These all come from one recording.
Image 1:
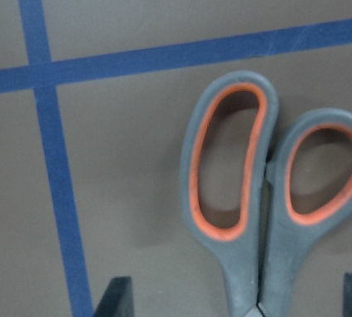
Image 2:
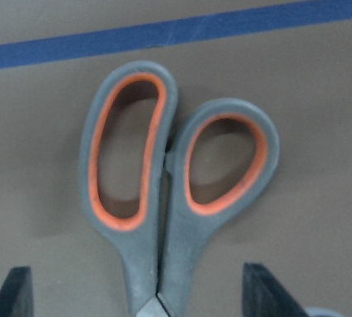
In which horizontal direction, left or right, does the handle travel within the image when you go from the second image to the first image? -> Right.
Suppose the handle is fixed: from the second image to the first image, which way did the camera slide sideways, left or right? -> Left.
